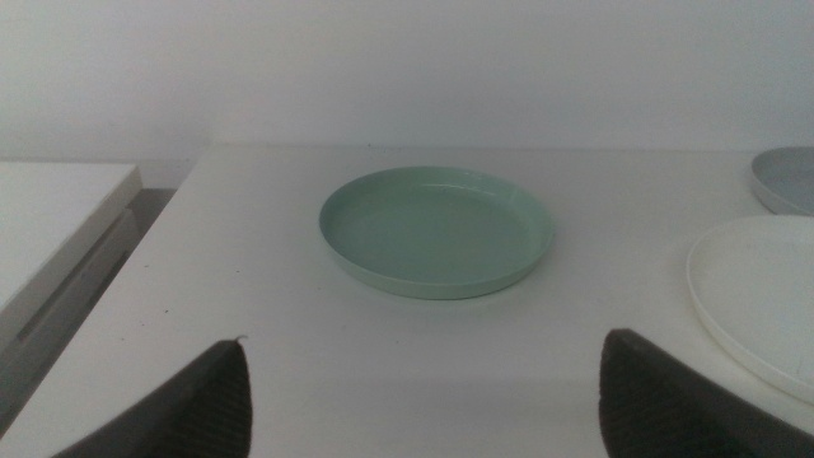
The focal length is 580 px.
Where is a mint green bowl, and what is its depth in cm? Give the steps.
Pixel: (436, 232)
Opposite edges: (322, 233), (552, 233)
Apparent span = 552 - 322 = 230 px
Physical span ≈ 18.4 cm
Depth = focal length · physical span / apparent span = 580 · 18.4 / 230 = 46.4 cm
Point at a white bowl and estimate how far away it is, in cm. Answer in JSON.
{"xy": [765, 299], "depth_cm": 40.6}
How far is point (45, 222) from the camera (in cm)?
48.2
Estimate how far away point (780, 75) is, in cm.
60.6
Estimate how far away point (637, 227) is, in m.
0.497
